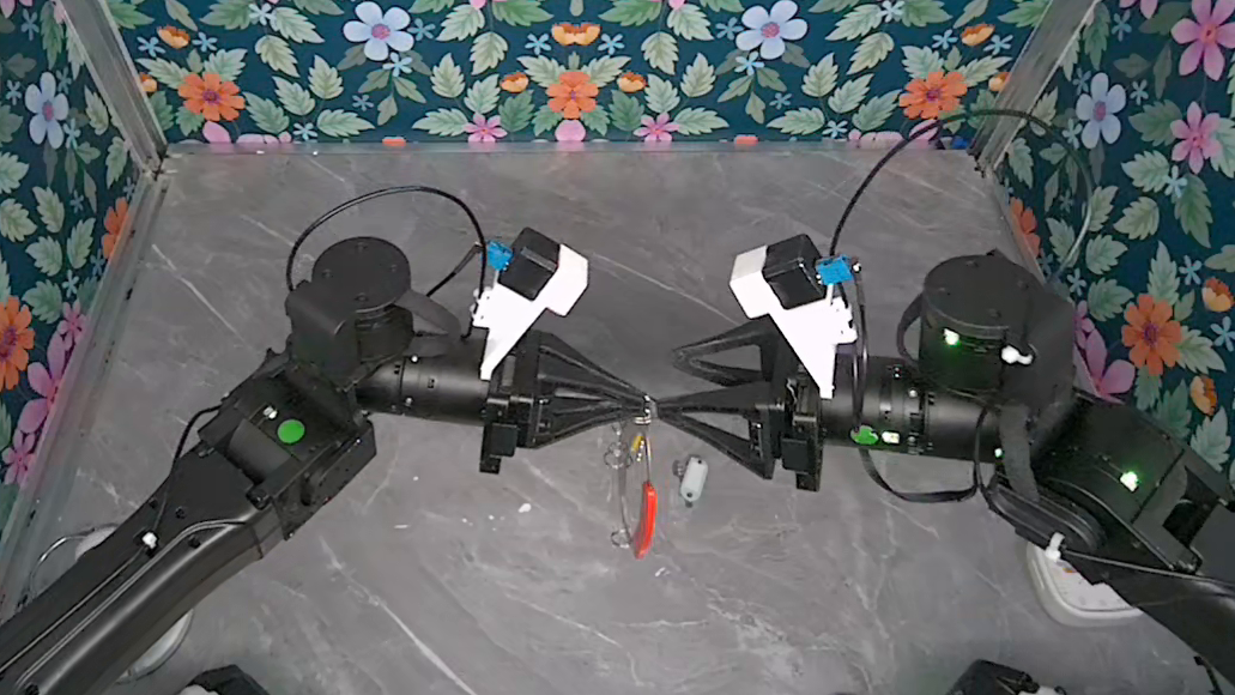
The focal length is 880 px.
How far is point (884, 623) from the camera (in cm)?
83.9
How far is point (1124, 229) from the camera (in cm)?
101.0
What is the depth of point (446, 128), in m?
1.25
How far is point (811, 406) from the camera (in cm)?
50.2
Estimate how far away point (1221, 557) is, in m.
0.42
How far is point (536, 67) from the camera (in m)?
1.16
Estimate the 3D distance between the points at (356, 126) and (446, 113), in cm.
13.0
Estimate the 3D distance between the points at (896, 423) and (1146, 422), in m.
0.12
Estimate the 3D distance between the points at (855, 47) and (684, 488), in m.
0.62
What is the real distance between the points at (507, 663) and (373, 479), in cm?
22.8
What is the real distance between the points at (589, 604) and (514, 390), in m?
0.43
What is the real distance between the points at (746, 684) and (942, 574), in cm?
22.8
